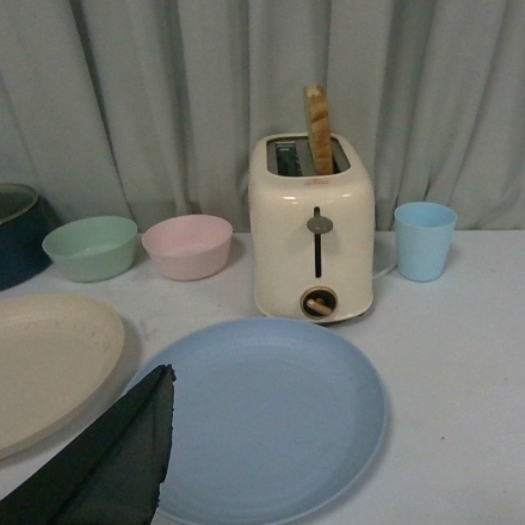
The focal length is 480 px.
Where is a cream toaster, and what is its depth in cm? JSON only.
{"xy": [313, 220], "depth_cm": 45.4}
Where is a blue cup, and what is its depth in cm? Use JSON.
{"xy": [430, 249], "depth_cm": 58.8}
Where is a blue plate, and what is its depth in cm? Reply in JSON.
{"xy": [280, 409], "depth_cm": 42.6}
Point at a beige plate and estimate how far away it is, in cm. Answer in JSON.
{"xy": [16, 365], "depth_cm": 48.4}
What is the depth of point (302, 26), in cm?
56.1
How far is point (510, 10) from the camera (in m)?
0.56
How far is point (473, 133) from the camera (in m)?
0.64
